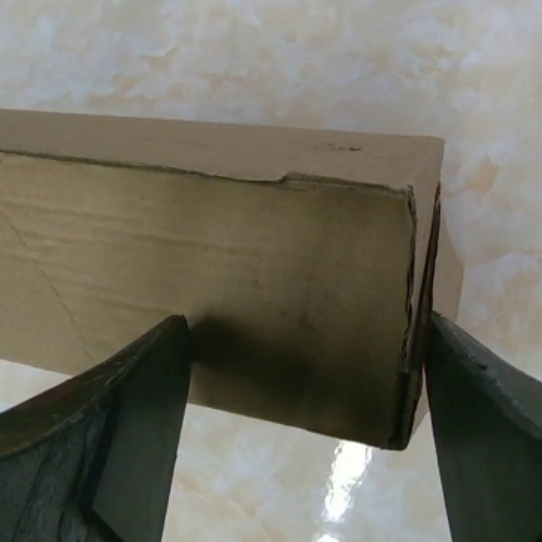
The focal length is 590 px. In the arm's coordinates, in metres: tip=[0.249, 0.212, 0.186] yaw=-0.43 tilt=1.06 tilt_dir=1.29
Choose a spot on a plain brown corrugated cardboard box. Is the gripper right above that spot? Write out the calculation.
Plain brown corrugated cardboard box: at (17, 236)
Spot straight below the gripper: (309, 329)
Offset right in the picture ≈ -0.077 m
Offset up in the picture ≈ 0.025 m
Picture right, in the arm's axes = (cos(yaw), sin(yaw)) = (cos(-0.43), sin(-0.43)) = (0.909, -0.417)
Picture up, in the arm's axes = (-sin(yaw), cos(yaw)) = (0.417, 0.909)
Move = offset right · picture right + offset up · picture up = -0.077 · (0.909, -0.417) + 0.025 · (0.417, 0.909) = (-0.060, 0.055) m
New position = tip + move = (0.249, 0.212) + (-0.060, 0.055) = (0.189, 0.267) m
Length of the move = √((-0.060)² + 0.055²) = 0.081 m
Lined up (within 0.02 m)? 0.081 ≥ 0.02, so no
